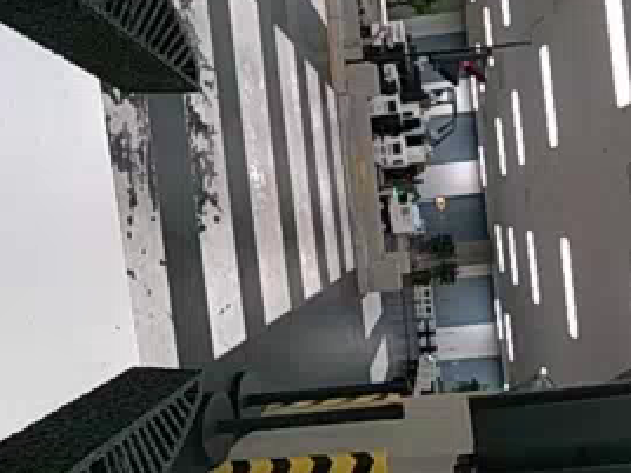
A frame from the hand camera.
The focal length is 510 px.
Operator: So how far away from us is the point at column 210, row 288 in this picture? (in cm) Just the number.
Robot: 259.5
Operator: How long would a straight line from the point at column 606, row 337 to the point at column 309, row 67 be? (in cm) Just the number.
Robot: 399.0
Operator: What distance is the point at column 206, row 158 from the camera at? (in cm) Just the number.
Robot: 268.8
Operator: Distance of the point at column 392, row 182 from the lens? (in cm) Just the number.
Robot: 985.2
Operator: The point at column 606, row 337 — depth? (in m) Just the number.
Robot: 4.675
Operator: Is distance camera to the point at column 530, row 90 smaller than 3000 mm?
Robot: no
